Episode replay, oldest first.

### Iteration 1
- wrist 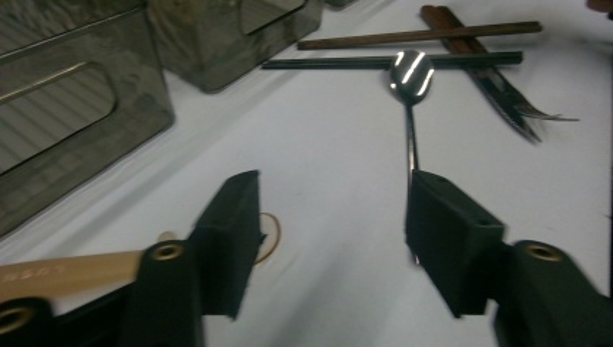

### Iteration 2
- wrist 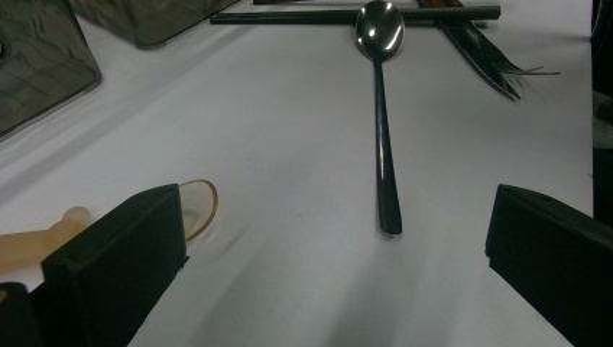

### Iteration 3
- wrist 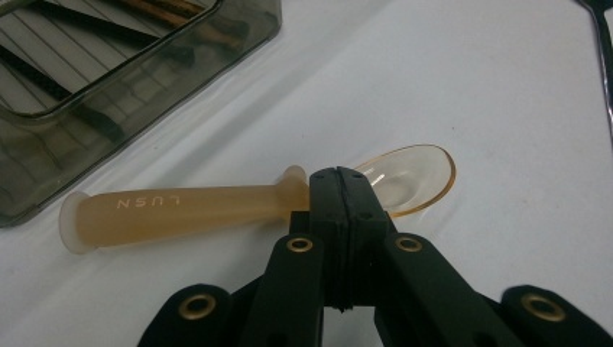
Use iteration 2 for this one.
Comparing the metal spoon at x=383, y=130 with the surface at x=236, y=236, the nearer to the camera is the surface at x=236, y=236.
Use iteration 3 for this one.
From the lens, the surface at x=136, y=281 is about 11 centimetres away.
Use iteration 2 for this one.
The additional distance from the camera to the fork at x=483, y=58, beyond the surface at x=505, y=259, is 16 centimetres.
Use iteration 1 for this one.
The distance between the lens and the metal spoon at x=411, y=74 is 25 centimetres.
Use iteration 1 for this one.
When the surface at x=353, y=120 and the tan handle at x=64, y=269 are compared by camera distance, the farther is the surface at x=353, y=120.
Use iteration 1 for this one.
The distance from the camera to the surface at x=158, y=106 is 19 centimetres.
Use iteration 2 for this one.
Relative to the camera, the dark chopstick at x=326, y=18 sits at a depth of 24 centimetres.
